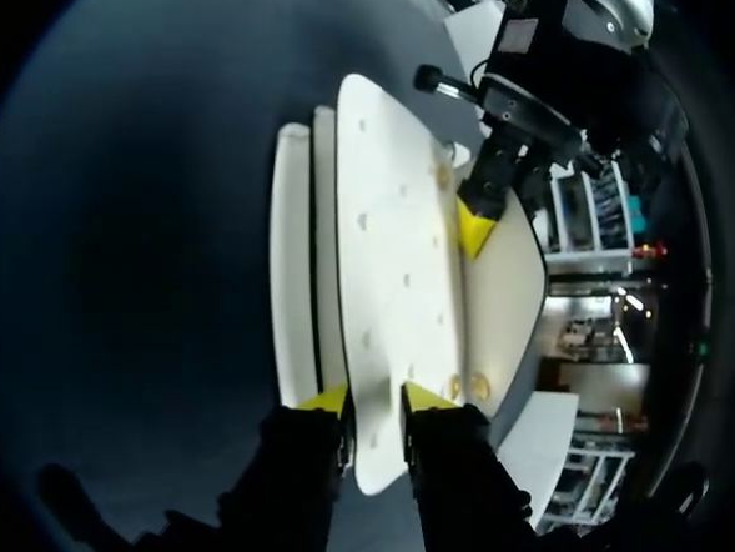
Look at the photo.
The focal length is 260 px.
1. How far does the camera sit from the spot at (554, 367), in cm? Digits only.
322.0
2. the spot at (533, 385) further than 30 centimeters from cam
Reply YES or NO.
YES.
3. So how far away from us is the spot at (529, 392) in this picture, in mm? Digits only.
552
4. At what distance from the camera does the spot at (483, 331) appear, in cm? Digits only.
16.2
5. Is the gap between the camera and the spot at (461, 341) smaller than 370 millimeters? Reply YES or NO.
YES.
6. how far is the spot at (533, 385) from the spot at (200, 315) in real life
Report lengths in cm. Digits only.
76.3
